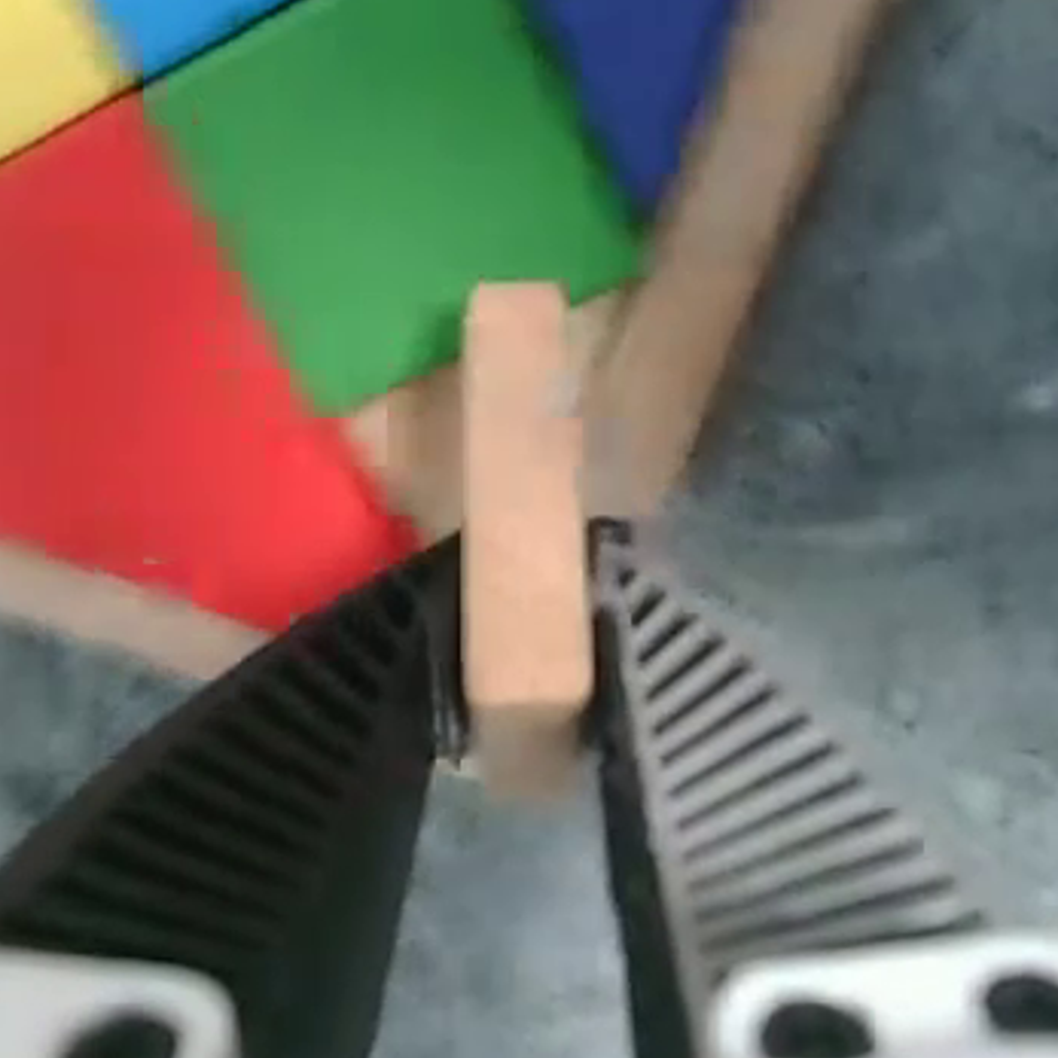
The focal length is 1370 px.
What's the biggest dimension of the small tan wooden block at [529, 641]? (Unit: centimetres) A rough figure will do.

4 centimetres

